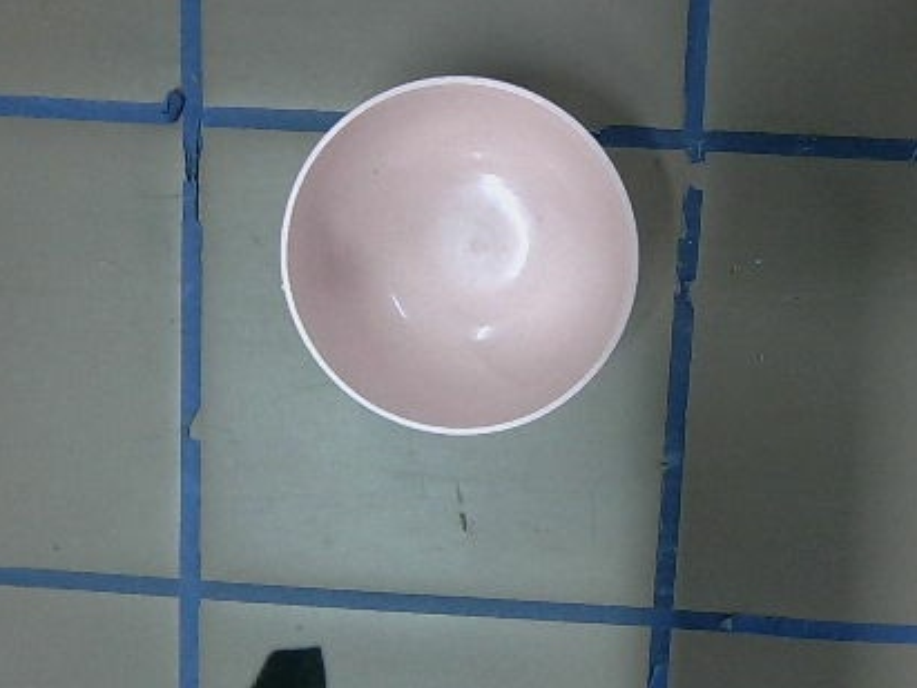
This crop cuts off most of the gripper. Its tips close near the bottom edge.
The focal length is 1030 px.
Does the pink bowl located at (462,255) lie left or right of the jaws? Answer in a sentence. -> Horizontally, the pink bowl is offset from the gripper to the left.
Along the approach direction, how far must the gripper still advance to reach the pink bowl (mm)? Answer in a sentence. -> Looking down the gripper's axis, the fingertips are behind the pink bowl by 331 millimeters.
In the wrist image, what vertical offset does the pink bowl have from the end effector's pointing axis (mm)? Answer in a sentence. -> The end-effector-frame vertical offset from the gripper line to the pink bowl comes out to 42 millimeters up.
